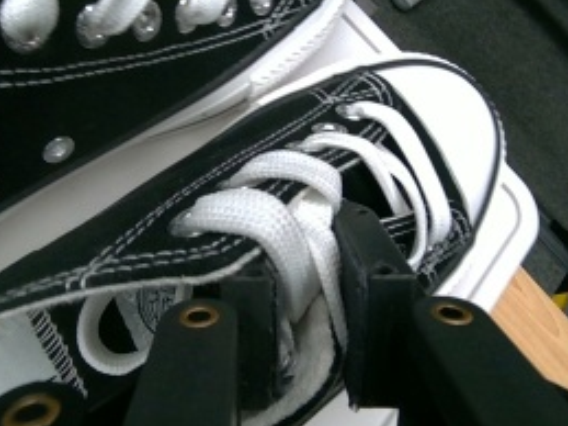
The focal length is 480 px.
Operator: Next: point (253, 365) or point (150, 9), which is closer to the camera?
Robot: point (253, 365)
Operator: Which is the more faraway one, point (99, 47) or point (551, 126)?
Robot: point (551, 126)
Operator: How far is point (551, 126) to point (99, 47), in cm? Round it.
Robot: 160
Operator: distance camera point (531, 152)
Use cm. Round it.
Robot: 140
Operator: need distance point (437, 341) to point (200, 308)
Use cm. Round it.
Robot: 4
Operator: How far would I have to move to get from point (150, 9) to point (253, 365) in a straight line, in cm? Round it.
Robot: 9
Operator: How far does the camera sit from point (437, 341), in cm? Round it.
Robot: 7
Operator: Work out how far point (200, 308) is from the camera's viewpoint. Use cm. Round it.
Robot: 8
